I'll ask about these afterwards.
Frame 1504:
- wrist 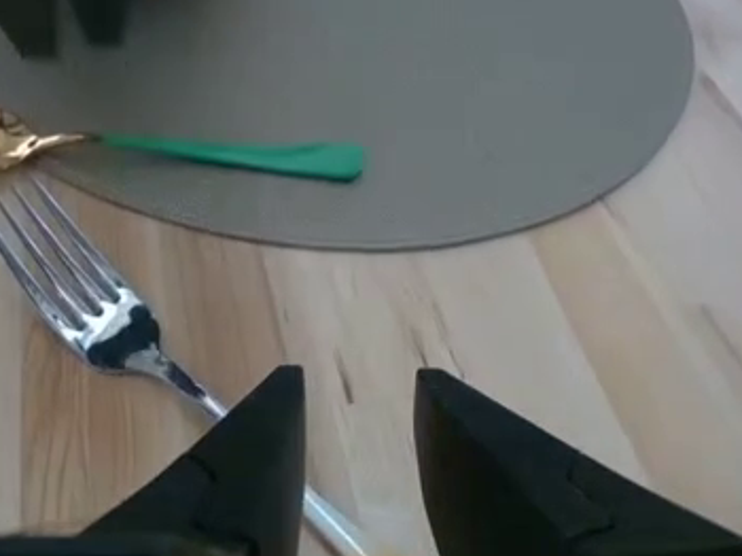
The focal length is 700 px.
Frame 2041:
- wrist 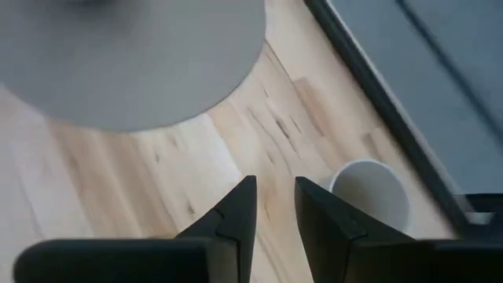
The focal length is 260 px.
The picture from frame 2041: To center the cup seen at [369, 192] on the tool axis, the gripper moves 11.1 centimetres to the right and 8.6 centimetres down.
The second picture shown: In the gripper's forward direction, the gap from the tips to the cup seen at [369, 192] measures 13.6 centimetres.
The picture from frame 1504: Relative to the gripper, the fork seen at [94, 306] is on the left.
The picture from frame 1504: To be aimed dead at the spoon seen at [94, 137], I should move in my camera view up.
